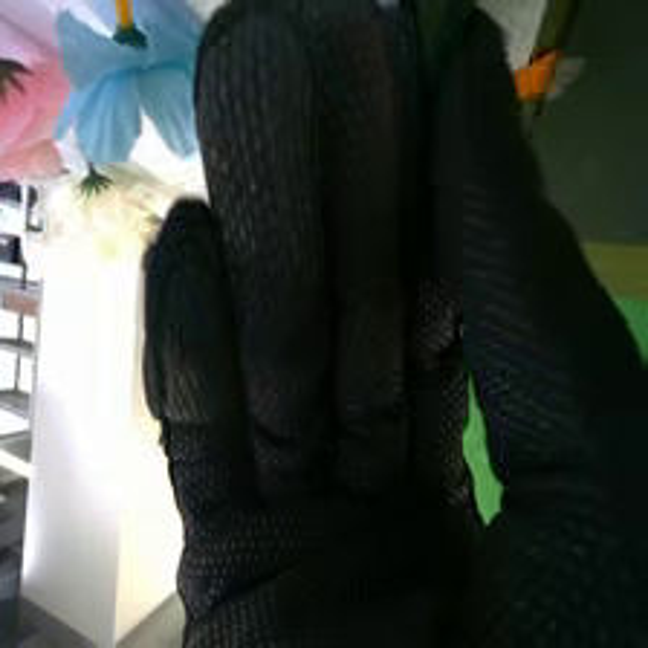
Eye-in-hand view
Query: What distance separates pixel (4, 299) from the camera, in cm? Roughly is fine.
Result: Roughly 356 centimetres from the viewpoint.
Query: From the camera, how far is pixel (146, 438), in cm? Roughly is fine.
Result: It's about 279 centimetres away.
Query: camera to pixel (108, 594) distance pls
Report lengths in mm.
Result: Estimated at 2634 millimetres.
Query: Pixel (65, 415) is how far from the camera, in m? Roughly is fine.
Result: About 2.78 metres.
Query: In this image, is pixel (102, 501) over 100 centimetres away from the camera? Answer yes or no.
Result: Yes
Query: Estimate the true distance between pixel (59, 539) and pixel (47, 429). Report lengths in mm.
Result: roughly 540 millimetres
